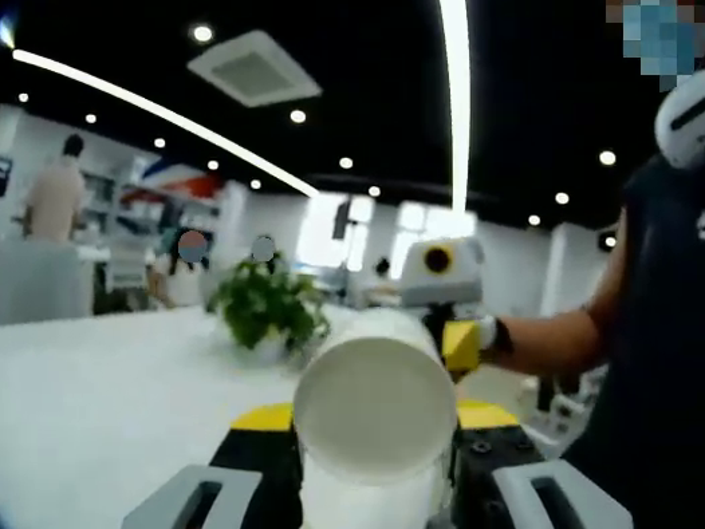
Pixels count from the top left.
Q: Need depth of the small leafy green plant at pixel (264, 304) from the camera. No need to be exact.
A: 0.8 m
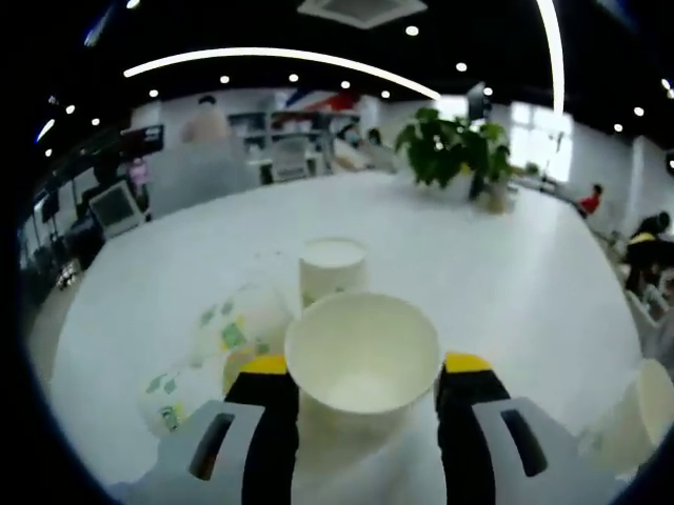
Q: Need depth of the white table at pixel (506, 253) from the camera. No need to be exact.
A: 0.4 m
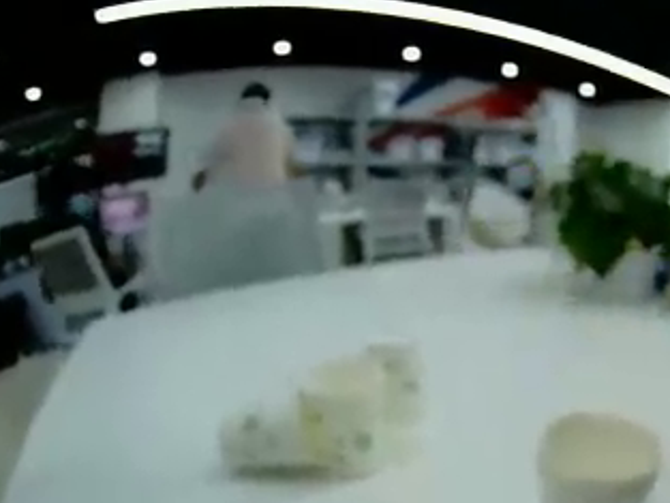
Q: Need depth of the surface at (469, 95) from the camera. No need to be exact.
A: 5.9 m
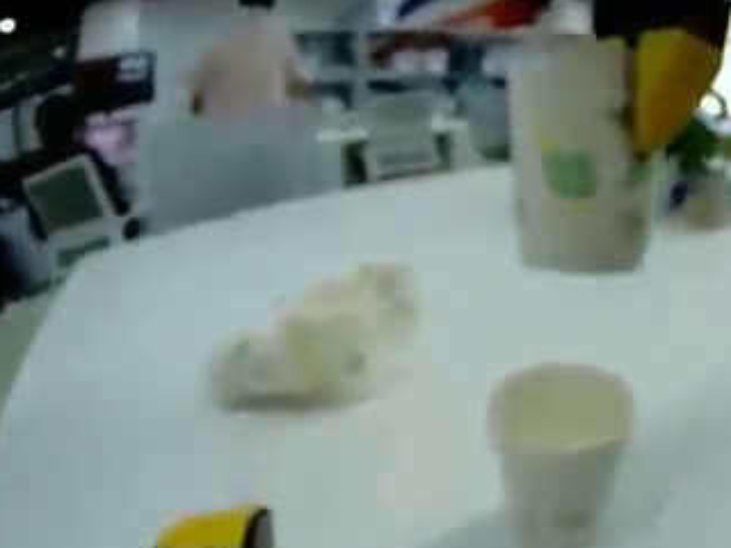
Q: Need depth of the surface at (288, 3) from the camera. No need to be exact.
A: 4.8 m
